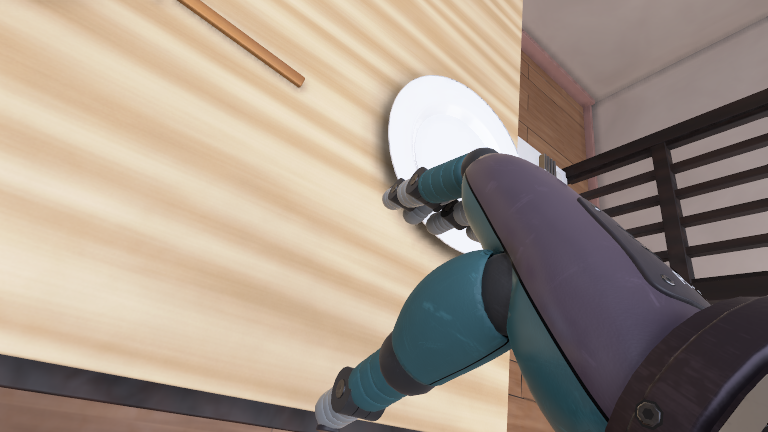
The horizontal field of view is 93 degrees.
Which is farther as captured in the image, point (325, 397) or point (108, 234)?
point (108, 234)

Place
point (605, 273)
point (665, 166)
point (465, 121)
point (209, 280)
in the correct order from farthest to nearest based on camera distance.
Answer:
point (665, 166), point (465, 121), point (209, 280), point (605, 273)

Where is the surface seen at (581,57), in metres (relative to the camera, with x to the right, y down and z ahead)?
(1.269, -1.018, 2.372)

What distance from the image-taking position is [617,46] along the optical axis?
226.2 cm

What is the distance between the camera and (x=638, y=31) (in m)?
2.158

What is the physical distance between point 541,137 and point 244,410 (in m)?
2.259

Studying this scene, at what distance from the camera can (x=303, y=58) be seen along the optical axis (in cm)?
38.2

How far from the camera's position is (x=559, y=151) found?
89.86 inches

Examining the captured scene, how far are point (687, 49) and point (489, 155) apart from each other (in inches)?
113.60

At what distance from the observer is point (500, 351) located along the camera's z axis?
99 mm

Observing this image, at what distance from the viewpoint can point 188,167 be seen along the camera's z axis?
28.8cm

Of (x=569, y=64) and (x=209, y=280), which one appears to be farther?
(x=569, y=64)

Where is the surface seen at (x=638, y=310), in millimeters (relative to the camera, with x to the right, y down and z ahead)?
(49, 18, 71)

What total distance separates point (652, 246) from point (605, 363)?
2.351 meters

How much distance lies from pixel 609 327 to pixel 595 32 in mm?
2710

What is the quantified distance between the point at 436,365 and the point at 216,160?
26.3 centimetres

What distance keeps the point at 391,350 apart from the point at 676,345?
0.080 meters

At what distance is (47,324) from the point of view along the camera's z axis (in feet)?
0.718

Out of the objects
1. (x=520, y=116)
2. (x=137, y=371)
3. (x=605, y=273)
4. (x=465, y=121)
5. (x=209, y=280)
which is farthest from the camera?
(x=520, y=116)

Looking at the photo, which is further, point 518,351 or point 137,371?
point 137,371

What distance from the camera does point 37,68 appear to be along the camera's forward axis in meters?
0.250

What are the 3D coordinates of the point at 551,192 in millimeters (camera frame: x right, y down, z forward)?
(47, -7, 105)

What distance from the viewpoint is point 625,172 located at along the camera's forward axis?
88.79 inches
